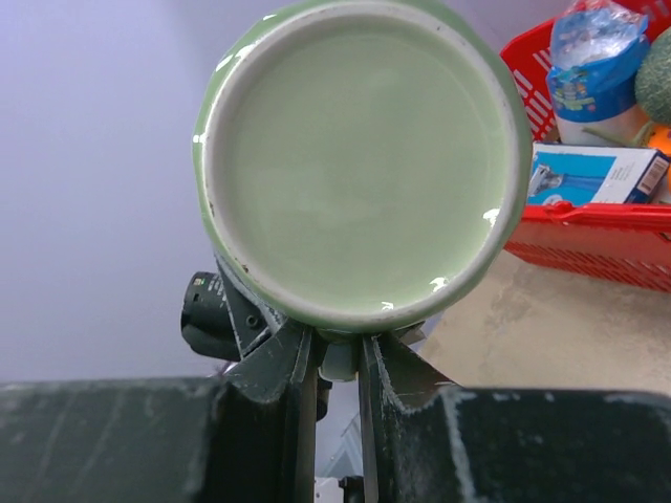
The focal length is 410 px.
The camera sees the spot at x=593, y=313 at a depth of 56.1 cm.
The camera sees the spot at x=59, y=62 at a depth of 60.8 cm.
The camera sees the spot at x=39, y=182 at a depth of 63.9 cm.
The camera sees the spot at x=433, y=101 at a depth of 9.2 cm.
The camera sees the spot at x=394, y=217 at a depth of 9.7 cm.
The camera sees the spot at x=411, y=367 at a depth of 8.4 cm.
